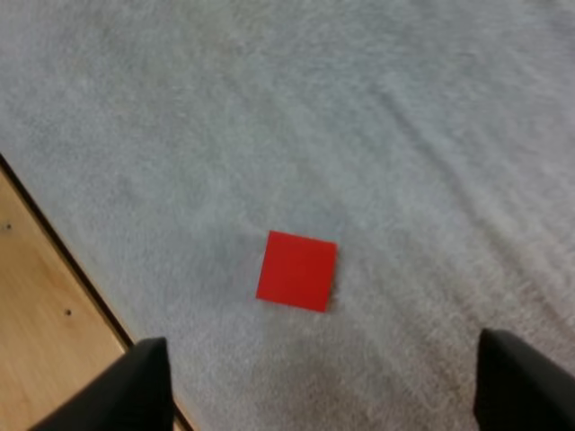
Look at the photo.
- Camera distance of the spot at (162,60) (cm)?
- Around 33.8 centimetres.
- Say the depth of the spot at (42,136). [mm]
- Roughly 339 millimetres.
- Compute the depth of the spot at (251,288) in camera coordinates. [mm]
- The spot at (251,288) sits about 320 millimetres away.
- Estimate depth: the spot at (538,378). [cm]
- The depth is 8.5 centimetres.
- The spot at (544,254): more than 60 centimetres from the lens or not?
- no
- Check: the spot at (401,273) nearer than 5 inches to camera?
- no
